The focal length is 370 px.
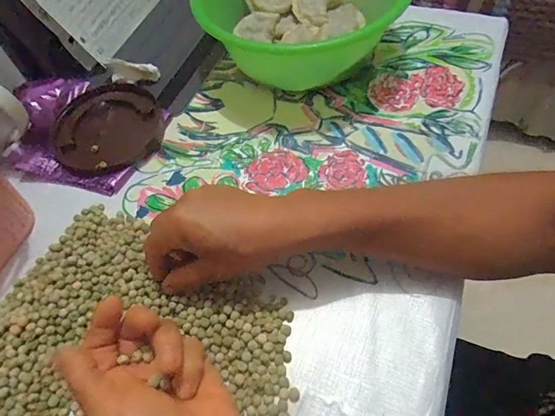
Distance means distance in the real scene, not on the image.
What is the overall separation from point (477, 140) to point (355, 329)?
0.229 meters

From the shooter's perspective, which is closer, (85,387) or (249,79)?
(85,387)

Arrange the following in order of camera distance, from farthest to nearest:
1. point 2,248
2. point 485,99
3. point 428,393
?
point 485,99, point 2,248, point 428,393

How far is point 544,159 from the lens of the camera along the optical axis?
1.106 meters

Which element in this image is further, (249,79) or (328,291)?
(249,79)

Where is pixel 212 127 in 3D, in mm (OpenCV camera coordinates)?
(-74, -91, 422)

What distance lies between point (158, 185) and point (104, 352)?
18.4 centimetres

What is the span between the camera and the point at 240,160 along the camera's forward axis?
1.294 ft

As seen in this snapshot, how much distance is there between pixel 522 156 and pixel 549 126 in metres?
0.124

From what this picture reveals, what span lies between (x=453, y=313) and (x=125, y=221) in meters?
0.300

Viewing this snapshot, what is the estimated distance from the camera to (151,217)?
362 millimetres

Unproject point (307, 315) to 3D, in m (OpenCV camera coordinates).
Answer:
(0.024, 0.086, 0.300)

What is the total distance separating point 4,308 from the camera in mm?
309

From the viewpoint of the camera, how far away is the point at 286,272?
319 millimetres

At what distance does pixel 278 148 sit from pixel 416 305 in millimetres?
205

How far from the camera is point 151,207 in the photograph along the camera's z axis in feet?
1.209

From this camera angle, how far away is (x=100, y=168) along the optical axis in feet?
1.266

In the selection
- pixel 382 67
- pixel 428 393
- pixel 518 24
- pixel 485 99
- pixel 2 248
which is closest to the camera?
pixel 428 393

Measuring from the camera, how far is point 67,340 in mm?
299

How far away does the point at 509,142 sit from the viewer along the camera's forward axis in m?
1.112

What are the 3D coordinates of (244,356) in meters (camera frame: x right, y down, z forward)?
(-0.024, 0.111, 0.277)

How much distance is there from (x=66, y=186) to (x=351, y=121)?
1.008 ft

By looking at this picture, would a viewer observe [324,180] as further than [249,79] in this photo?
No
